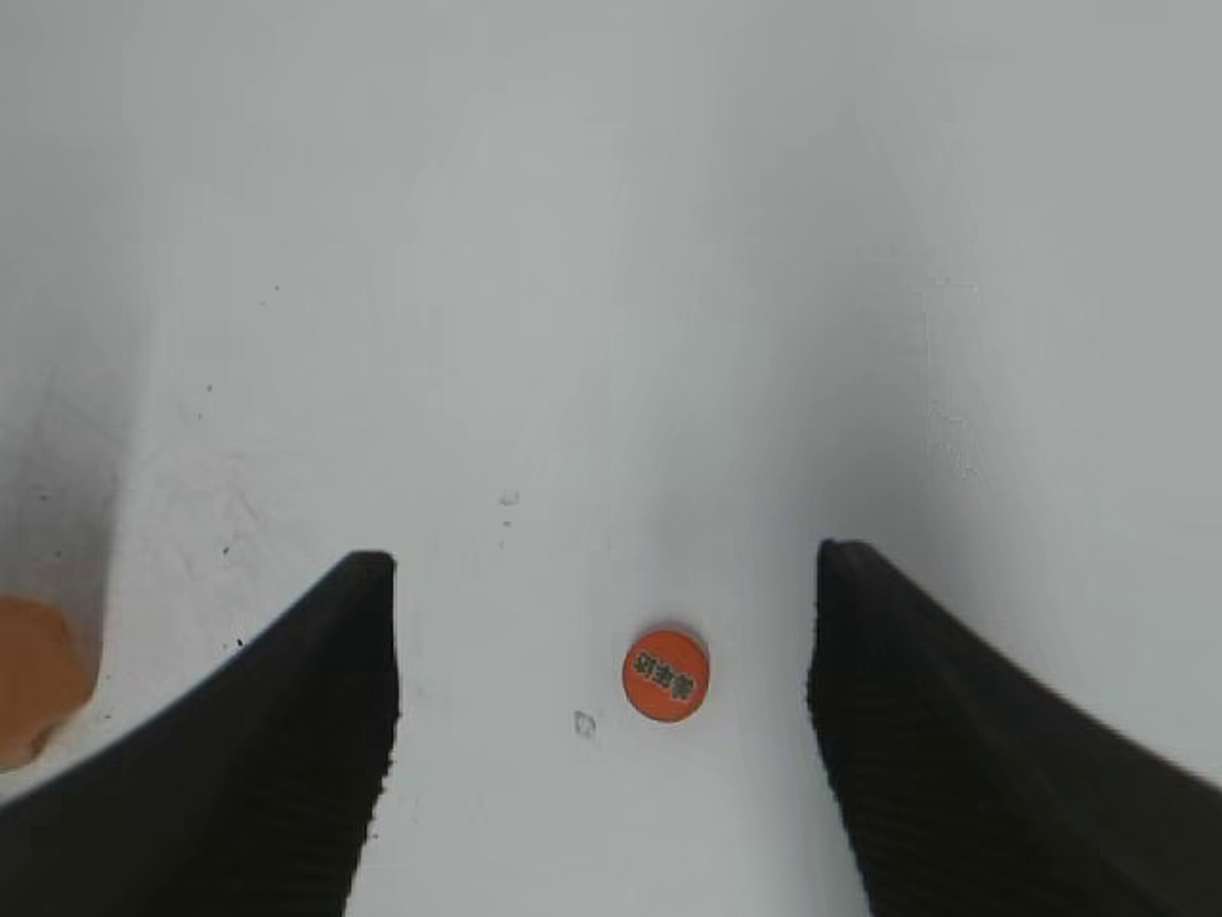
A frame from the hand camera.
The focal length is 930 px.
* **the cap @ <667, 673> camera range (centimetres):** 30.5
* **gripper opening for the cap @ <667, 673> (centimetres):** 2.9
